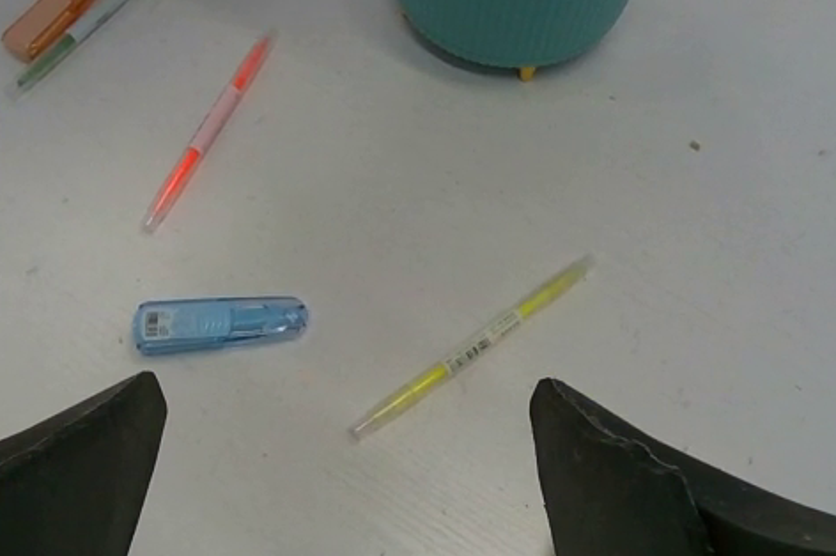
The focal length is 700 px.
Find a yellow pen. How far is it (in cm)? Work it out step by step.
Location: (557, 285)
Endpoints: (353, 436), (593, 260)
Apparent size = sqrt((593 - 353)^2 + (436 - 260)^2) = 298 px
Actual size ≈ 15.8 cm
Depth = focal length * actual size / apparent size = 700 * 15.8 / 298 = 37.1 cm
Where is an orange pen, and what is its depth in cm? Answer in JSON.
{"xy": [225, 105], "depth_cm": 40.5}
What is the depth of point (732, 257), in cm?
36.9
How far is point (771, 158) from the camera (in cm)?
39.5
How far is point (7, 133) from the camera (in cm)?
40.5
